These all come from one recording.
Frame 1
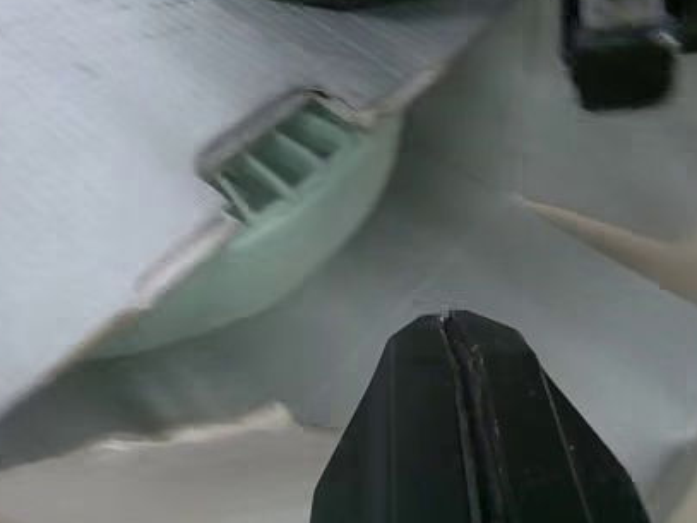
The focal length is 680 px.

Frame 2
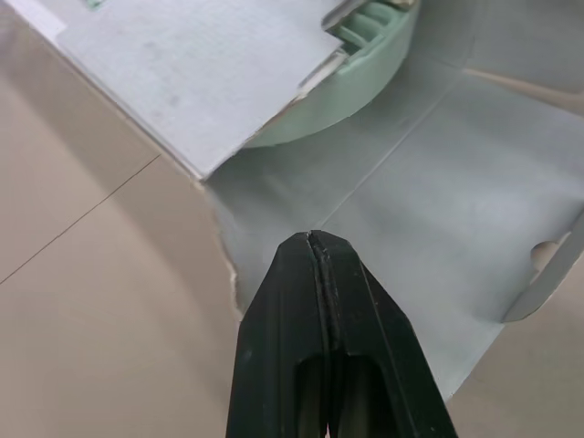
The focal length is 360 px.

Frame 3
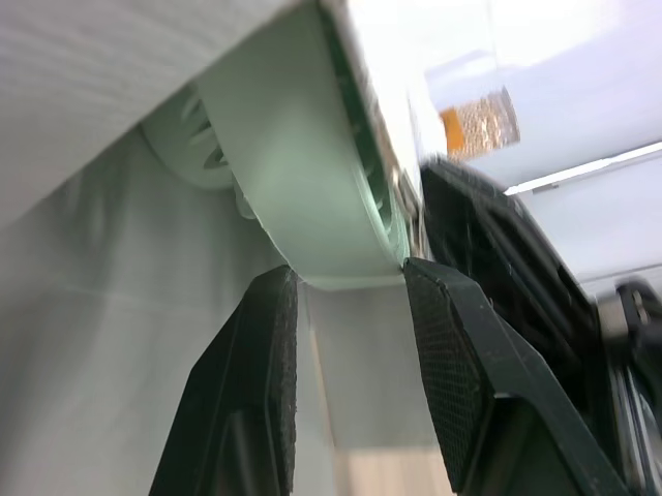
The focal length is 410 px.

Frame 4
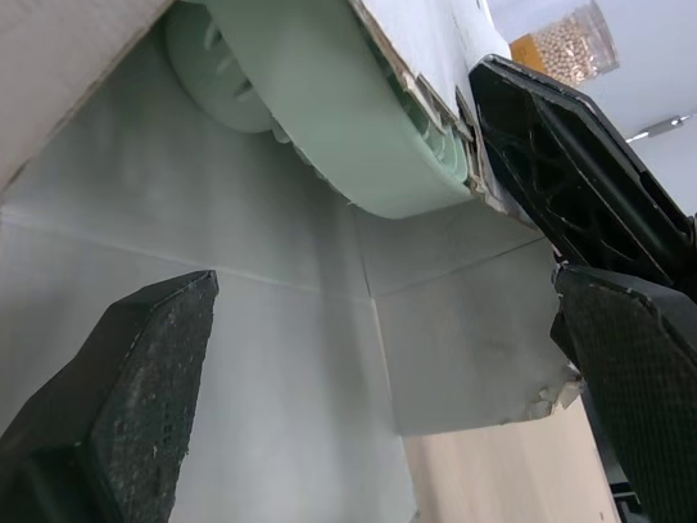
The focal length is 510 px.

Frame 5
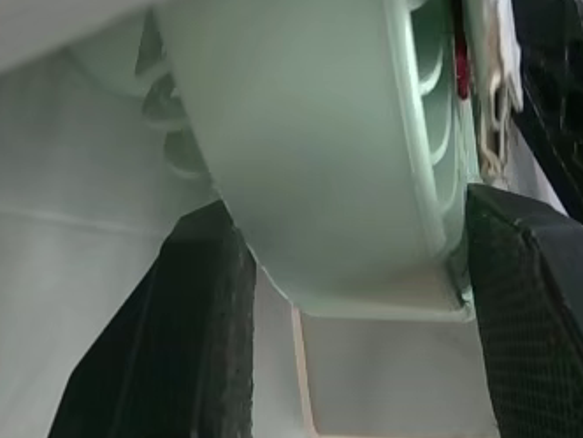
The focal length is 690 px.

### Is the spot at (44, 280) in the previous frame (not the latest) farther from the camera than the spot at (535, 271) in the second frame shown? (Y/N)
N

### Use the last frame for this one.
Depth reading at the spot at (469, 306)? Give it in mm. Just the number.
96

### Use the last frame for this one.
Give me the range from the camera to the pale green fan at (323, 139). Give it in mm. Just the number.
74

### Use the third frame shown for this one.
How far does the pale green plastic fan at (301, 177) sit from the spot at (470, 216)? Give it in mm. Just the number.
60

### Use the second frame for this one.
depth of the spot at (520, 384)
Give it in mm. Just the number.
133

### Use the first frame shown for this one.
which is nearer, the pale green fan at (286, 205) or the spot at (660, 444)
pale green fan at (286, 205)

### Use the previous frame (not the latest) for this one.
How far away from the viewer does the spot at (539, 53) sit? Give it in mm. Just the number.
393

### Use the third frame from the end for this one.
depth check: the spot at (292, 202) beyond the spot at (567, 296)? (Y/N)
N

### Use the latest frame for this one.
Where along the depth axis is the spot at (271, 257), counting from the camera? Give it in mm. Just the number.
87

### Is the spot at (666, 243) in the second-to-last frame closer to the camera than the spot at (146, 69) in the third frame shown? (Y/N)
N

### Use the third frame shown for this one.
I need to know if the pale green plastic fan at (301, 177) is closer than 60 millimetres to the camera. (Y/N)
N

